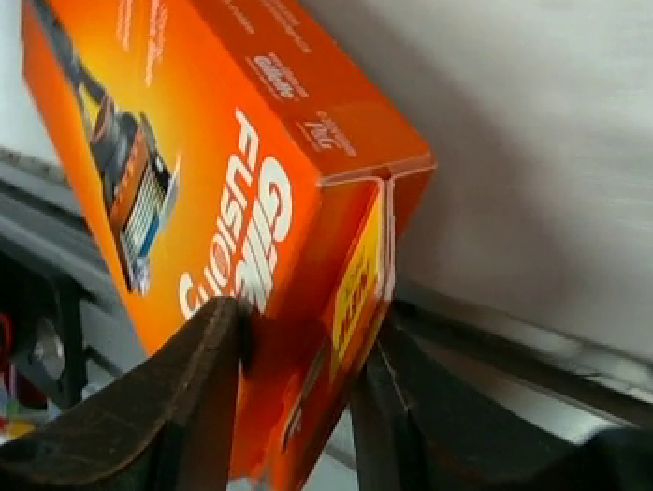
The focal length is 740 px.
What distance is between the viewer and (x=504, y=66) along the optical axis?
0.136 m

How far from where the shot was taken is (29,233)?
0.356 m

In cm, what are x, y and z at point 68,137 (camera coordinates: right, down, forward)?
(-8.2, -3.4, 22.9)

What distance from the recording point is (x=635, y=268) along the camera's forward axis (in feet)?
0.410

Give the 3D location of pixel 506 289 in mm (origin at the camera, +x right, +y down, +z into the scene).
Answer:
(35, 8, 146)

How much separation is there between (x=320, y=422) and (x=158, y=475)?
0.229 feet

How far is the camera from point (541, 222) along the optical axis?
0.137 m

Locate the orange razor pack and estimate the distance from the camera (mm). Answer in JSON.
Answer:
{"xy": [188, 85], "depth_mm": 153}

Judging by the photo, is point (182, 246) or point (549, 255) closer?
point (549, 255)

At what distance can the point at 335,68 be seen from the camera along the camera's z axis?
0.462ft

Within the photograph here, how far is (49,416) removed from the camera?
37.9 cm

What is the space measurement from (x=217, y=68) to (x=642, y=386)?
96 millimetres

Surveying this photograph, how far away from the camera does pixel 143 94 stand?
0.173 metres

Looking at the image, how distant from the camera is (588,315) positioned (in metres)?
0.133

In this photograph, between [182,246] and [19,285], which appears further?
[19,285]

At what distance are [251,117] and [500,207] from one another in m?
0.051

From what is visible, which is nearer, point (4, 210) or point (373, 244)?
point (373, 244)

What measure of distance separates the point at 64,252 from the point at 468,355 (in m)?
0.227
